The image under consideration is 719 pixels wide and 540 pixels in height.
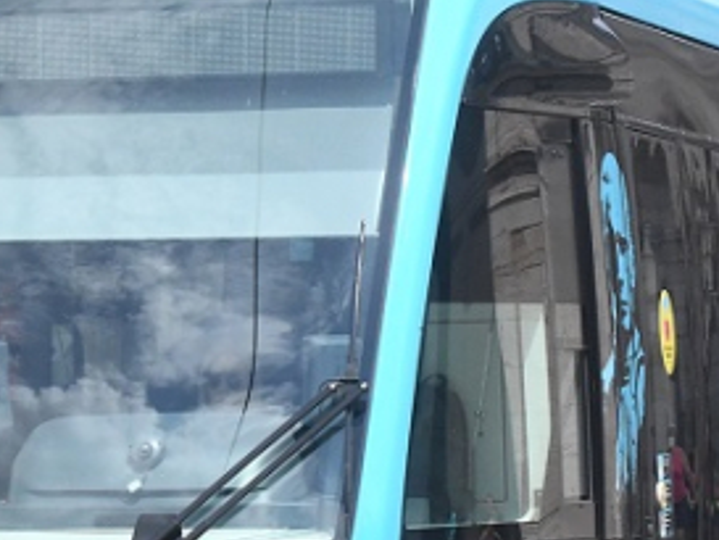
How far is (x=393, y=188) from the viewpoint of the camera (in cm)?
1142

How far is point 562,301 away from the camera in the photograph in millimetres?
12066

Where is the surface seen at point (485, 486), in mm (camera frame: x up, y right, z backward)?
(-592, 347, -11629)

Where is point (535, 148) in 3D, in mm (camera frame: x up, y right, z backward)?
(343, 500, -12055)

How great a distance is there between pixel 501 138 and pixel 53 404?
1.49m

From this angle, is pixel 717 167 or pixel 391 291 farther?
pixel 717 167

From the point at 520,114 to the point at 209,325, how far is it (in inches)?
47.2

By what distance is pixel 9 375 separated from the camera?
1151 centimetres

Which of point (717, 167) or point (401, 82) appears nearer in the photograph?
point (401, 82)

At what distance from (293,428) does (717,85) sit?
330 centimetres

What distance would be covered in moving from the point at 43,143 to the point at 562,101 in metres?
1.57

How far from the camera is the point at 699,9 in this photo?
14009 millimetres

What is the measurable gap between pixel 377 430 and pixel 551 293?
40.2 inches

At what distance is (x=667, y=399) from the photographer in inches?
511

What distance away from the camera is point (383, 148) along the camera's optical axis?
37.6 ft

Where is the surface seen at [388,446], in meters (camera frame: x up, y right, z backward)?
(-0.47, 0.08, -11.21)

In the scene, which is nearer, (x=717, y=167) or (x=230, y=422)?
(x=230, y=422)

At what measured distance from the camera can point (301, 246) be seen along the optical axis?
37.4 feet

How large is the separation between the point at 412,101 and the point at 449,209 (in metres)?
0.31

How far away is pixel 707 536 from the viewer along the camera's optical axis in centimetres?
1335

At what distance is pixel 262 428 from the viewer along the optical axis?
11231 millimetres
